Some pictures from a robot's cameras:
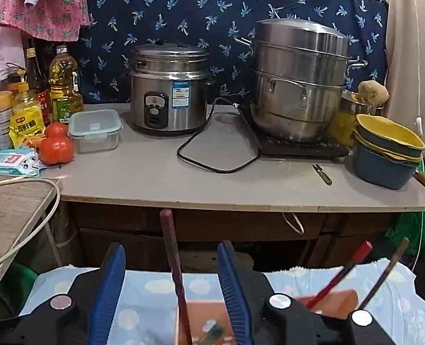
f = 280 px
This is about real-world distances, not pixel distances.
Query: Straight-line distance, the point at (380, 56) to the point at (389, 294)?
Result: 891 mm
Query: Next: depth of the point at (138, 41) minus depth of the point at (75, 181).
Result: 348 mm
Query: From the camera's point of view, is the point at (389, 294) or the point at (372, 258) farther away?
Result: the point at (372, 258)
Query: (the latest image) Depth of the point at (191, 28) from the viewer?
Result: 919 mm
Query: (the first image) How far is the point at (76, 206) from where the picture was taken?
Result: 696 mm
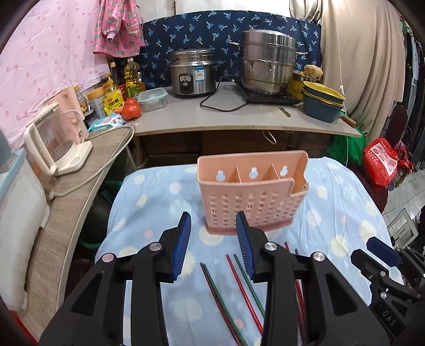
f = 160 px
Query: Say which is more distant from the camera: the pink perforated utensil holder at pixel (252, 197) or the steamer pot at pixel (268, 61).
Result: the steamer pot
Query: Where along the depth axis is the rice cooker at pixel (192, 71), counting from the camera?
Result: 669 mm
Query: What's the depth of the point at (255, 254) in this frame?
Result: 72 mm
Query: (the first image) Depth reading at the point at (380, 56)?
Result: 887 mm
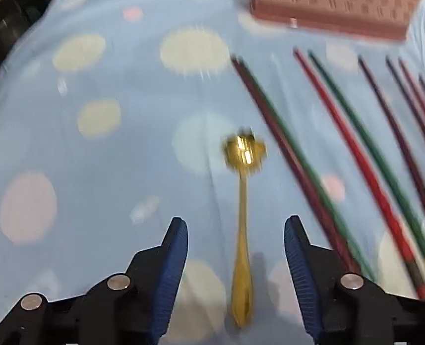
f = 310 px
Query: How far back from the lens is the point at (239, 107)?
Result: 218 mm
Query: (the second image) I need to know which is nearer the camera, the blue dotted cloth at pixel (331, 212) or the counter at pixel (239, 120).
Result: the blue dotted cloth
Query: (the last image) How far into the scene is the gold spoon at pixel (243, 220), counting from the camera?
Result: 177 mm
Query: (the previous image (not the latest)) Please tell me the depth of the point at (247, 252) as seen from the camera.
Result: 80 mm
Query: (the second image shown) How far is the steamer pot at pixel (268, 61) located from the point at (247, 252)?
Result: 736 mm
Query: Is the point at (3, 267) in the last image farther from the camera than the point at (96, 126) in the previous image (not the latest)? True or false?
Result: false
